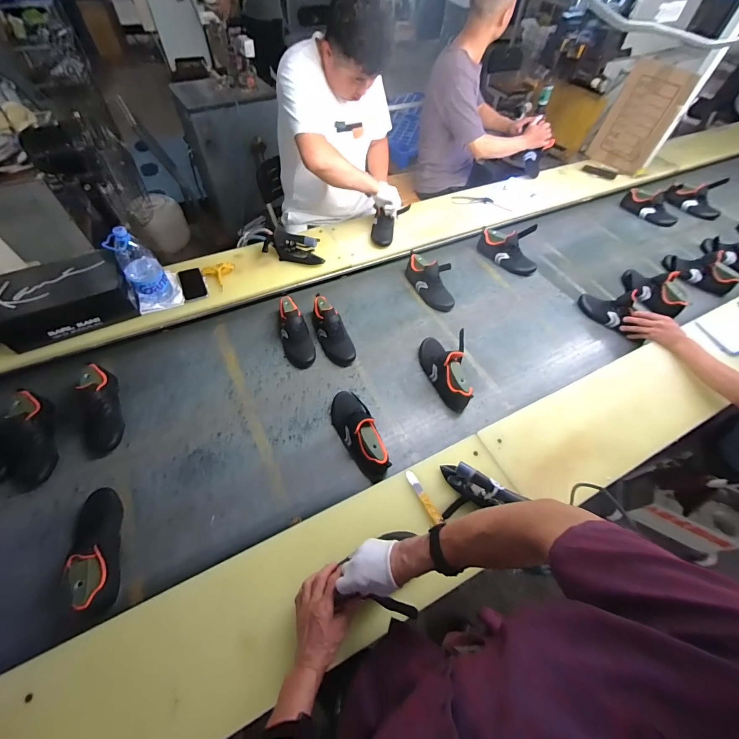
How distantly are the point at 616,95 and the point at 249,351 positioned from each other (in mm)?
2316

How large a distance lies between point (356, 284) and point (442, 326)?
0.36 meters

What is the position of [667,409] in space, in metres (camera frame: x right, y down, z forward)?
(0.978, 0.133, 1.092)

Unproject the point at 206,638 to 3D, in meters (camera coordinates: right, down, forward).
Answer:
(-0.320, 0.529, 0.654)

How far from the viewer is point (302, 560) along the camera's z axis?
2.354 ft

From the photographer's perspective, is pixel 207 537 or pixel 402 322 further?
pixel 402 322

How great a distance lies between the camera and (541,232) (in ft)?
5.13

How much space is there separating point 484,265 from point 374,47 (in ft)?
2.60

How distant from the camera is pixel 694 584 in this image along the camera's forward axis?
0.753 feet

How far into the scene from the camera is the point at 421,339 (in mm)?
1156

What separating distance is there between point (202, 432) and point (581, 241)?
1775 mm

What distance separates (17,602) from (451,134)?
2.09 meters

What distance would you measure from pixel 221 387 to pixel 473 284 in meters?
0.99

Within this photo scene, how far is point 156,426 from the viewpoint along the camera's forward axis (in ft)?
3.01

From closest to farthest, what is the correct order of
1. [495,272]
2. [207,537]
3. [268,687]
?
[268,687] < [207,537] < [495,272]

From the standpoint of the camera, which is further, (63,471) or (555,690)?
(63,471)

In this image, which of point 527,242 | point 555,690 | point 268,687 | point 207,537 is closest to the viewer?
point 555,690

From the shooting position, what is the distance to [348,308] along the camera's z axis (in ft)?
3.95

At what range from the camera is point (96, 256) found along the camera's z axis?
1179 mm

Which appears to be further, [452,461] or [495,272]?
[495,272]

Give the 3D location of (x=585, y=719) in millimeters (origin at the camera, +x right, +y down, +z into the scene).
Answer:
(129, 209, 198)

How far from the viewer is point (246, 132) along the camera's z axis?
1927mm

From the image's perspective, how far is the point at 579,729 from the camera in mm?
199
